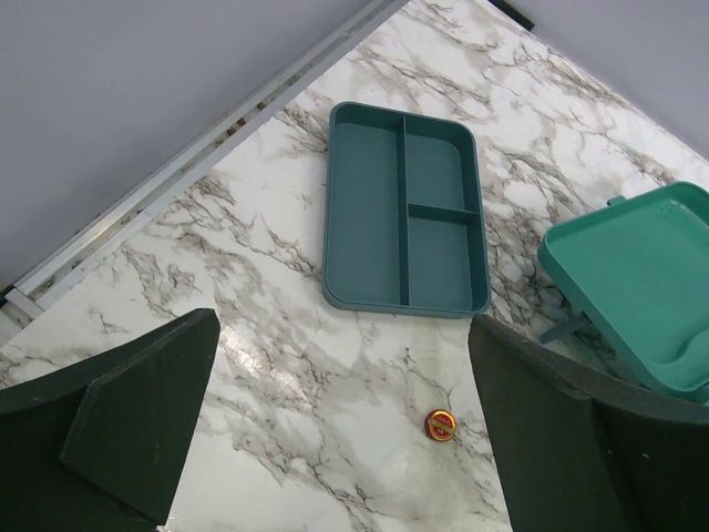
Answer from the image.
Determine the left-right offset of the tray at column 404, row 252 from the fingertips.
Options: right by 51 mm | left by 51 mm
right by 51 mm
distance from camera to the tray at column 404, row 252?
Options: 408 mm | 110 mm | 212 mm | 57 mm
408 mm
